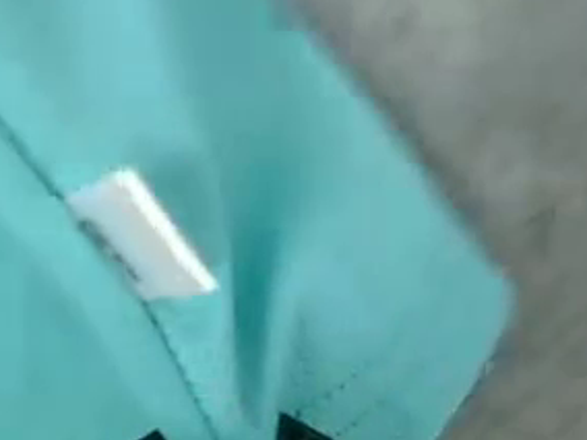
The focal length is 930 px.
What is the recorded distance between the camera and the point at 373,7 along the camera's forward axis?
191 millimetres

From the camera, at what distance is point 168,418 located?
0.122m

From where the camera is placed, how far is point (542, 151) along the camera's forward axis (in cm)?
21.0

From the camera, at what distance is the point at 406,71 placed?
19.6 centimetres

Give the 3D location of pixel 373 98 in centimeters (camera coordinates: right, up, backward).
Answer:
(1.7, 2.5, -19.5)

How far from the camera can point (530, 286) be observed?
216 millimetres

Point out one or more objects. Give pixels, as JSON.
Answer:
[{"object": "small white tag", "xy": [143, 240]}]

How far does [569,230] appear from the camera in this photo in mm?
216

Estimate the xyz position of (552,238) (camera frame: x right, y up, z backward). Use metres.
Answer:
(0.060, -0.004, -0.215)

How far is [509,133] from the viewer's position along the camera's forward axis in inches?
8.13

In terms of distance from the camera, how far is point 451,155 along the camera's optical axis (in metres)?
0.203
